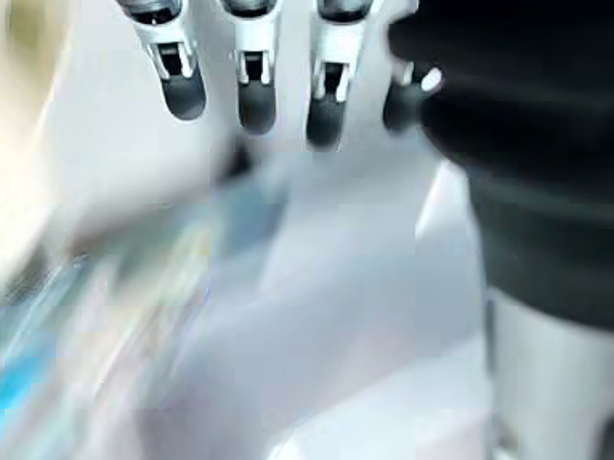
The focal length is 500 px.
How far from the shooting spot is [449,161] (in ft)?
0.20

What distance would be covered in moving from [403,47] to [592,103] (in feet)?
0.07

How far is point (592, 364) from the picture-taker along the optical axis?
0.07 meters

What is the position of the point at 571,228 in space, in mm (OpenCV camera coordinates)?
(31, 0, 57)

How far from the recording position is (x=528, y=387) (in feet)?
0.26

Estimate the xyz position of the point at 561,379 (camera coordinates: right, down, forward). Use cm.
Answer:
(3.9, 2.3, 7.5)

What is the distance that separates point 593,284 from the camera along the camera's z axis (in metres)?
0.06

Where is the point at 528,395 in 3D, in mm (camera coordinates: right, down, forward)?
(36, 27, 80)

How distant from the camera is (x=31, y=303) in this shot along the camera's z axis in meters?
0.25

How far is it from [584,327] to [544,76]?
37 mm

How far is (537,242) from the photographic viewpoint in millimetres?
60

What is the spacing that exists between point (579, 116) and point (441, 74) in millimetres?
17

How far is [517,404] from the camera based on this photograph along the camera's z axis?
82 millimetres

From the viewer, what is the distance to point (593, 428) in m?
0.08

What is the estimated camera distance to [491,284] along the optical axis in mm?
72
